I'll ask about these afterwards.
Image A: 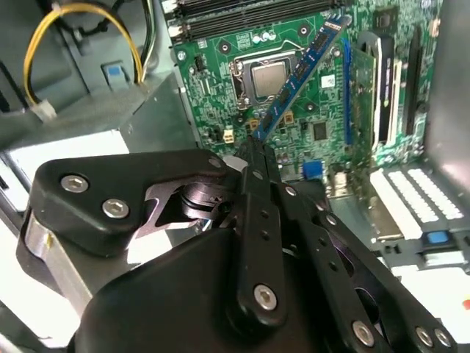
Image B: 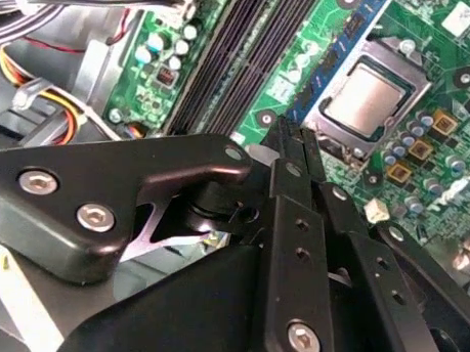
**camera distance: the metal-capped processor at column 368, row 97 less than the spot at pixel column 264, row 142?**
No

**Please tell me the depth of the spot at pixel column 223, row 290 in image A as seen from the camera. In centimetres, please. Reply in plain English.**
That's 7.1 cm.

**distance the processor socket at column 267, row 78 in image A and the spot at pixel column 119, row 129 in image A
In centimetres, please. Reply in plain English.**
I get 16.5 cm.

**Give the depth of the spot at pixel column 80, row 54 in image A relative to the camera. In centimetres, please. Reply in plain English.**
It's about 29.8 cm away.

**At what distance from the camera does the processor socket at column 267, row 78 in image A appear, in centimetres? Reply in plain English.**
Roughly 28.6 cm.

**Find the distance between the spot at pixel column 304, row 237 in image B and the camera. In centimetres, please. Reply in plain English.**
About 9.1 cm from the camera.

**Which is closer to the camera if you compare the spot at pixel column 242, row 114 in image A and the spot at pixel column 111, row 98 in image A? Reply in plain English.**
The spot at pixel column 111, row 98 in image A sits closer.

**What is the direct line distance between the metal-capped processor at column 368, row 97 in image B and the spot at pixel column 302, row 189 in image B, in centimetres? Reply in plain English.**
About 11.1 cm.

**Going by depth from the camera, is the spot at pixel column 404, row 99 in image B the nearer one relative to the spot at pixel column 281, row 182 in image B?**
No

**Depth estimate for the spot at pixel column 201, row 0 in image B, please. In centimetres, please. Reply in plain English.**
Roughly 19.3 cm from the viewpoint.

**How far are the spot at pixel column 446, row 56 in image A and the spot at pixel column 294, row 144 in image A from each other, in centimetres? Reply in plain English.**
Around 16.0 cm, point to point.

